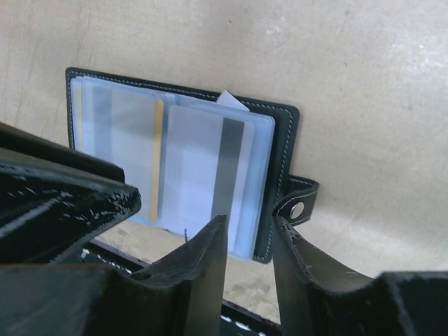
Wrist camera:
Seen from the wrist camera, is moving the strap located at x=289, y=206 toward the card holder located at x=192, y=98 a move to the right or to the left?
left
Toward the card holder located at x=192, y=98 in the image: is the strap located at x=289, y=206 moved up or down?
up
Would a 2 inches advance along the gripper axis move the fingertips beyond the level of the card holder located at x=192, y=98? True or false?
False
